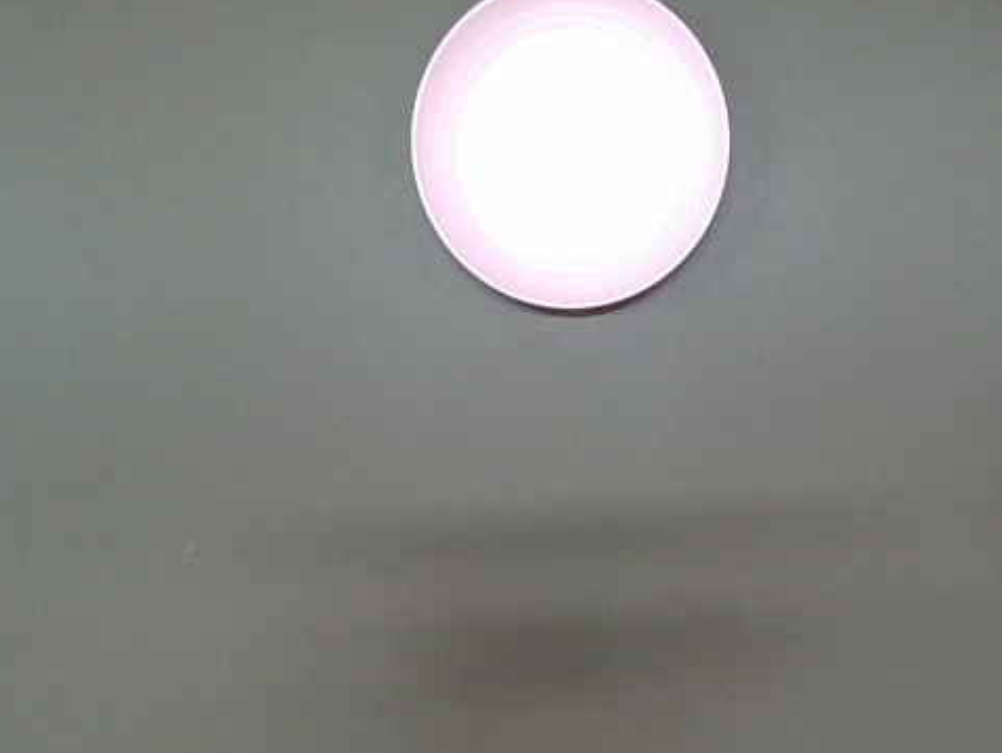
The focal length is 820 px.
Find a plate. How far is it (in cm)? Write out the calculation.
Location: (569, 114)
Opposite edges: (411, 143), (728, 143)
Size in pixels = 728 - 411 = 317 px
Real size ≈ 19.7 cm
Depth = focal length · real size / size in pixels = 820 · 19.7 / 317 = 51.0 cm
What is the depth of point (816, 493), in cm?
56.0
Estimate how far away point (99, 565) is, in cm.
57.2
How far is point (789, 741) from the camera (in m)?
0.59
